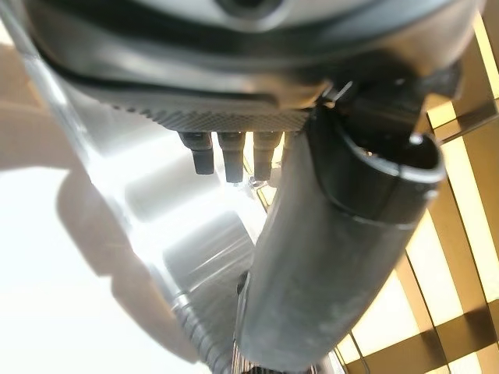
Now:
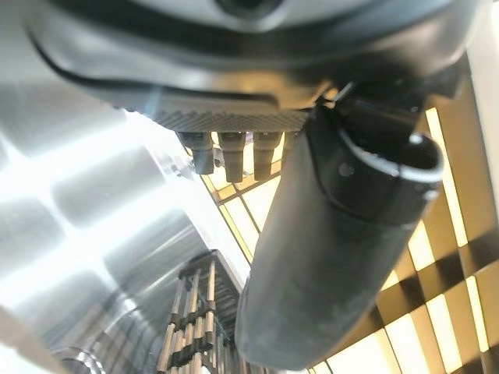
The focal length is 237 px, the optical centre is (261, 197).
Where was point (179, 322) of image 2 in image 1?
hidden
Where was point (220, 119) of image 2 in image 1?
on the gripper
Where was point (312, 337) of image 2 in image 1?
on the gripper
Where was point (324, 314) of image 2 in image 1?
on the gripper
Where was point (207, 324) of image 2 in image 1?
hidden
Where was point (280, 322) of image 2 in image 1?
on the gripper
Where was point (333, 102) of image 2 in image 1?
on the gripper
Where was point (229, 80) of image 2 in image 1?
on the gripper
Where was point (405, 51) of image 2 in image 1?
on the gripper
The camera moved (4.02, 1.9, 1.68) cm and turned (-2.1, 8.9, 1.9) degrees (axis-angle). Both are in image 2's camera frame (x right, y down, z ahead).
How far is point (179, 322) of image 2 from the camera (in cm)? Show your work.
In image 1: hidden, so can't triangulate
Estimated depth: about 34.2 cm
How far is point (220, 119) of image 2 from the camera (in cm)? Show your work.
In image 1: it moves with the camera, so can't triangulate
Estimated depth: about 7.6 cm
